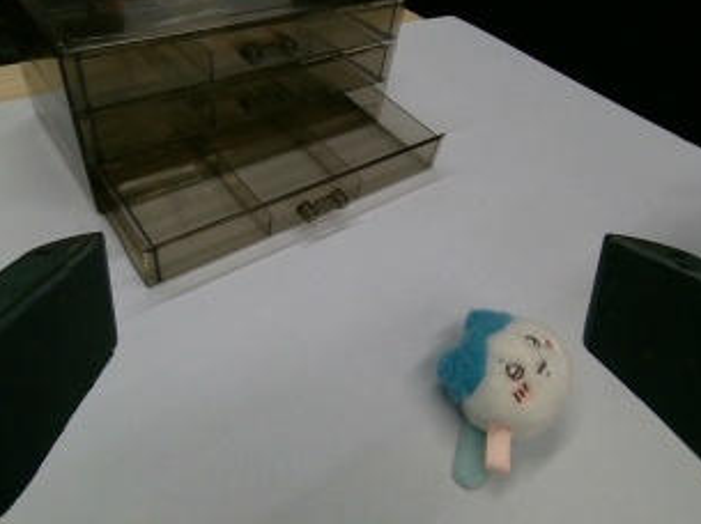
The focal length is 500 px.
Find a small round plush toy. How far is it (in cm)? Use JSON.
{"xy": [504, 373], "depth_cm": 22.2}
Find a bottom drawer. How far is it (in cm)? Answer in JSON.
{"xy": [210, 191], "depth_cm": 32.8}
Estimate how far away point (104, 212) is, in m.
0.304
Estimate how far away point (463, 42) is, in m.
0.560
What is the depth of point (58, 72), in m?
0.243
